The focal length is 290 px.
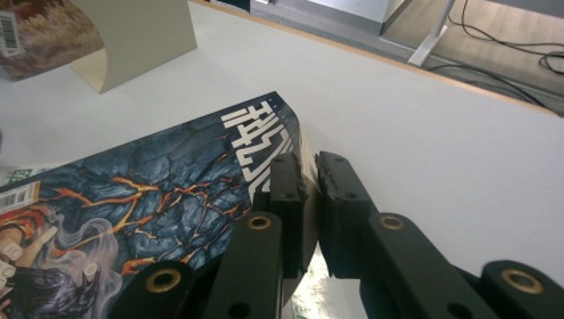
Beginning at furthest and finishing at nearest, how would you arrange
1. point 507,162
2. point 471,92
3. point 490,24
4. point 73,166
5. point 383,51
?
point 490,24 → point 383,51 → point 471,92 → point 507,162 → point 73,166

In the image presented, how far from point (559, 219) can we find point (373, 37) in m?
1.599

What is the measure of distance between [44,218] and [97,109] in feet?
0.488

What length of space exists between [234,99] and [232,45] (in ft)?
0.372

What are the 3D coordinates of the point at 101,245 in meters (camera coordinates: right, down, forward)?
(-0.115, 0.056, 0.184)

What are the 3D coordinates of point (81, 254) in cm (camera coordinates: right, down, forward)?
(-12.6, 6.0, 18.1)

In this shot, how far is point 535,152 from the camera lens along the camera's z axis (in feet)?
0.912

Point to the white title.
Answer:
(257,136)

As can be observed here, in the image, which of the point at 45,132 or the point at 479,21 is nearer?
the point at 45,132

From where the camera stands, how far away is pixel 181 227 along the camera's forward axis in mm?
196

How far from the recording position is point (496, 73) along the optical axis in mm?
1453

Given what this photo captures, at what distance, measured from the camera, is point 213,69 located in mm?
356

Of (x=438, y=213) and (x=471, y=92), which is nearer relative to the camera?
(x=438, y=213)

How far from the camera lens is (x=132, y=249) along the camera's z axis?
0.607 feet

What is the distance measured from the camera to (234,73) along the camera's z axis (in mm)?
351

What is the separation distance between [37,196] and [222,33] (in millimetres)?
304

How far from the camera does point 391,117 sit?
306 mm

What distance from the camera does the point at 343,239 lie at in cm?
7.7
